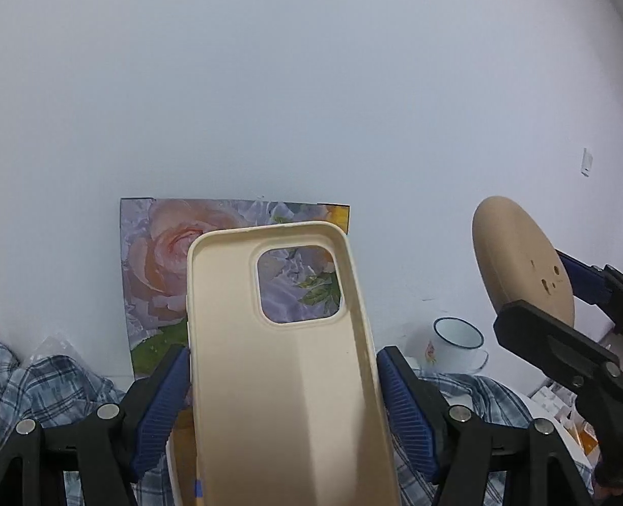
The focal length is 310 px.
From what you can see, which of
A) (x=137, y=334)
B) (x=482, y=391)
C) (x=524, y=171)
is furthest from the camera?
(x=524, y=171)

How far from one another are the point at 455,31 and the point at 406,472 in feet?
2.318

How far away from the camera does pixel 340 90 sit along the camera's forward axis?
38.8 centimetres

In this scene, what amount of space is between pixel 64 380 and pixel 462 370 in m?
0.655

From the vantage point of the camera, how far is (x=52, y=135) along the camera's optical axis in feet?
0.887

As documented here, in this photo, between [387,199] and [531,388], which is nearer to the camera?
[387,199]

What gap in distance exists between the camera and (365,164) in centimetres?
44.0

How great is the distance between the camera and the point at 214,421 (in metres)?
0.098

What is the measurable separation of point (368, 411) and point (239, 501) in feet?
0.191

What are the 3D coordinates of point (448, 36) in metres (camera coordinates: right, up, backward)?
(0.246, 0.377, -0.410)

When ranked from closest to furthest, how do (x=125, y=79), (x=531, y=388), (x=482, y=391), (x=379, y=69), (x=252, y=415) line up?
(x=252, y=415) → (x=125, y=79) → (x=379, y=69) → (x=482, y=391) → (x=531, y=388)

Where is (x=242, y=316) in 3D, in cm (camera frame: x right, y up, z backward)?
(-2.8, -2.6, -12.3)

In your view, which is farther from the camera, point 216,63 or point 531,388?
point 531,388

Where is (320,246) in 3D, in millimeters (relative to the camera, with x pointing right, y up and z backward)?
(4, 3, -143)

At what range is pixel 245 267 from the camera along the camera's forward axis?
13.5 cm

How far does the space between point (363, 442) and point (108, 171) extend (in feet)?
1.269

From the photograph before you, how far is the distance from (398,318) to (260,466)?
20.83 inches

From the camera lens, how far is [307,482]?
3.48 inches

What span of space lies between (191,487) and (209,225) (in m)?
0.322

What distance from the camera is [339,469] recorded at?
92 millimetres

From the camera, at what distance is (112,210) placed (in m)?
0.334

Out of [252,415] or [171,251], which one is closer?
[252,415]

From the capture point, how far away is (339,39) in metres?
0.360
